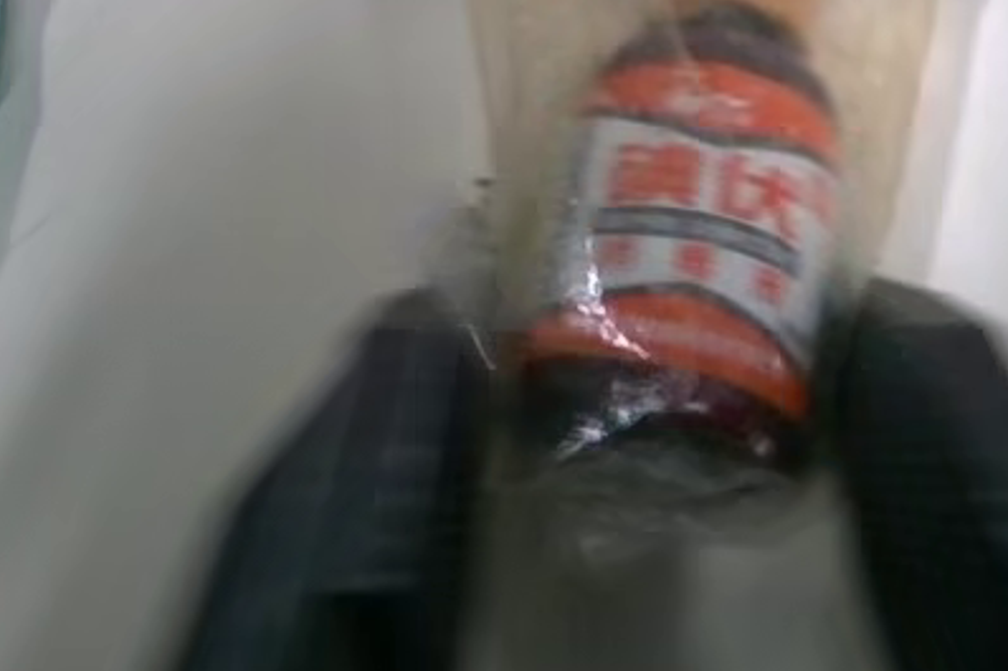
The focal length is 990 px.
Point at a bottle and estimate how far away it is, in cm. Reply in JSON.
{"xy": [669, 338], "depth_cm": 8.1}
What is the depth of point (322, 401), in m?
0.072
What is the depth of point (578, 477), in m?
0.082
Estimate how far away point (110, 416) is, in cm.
10.7
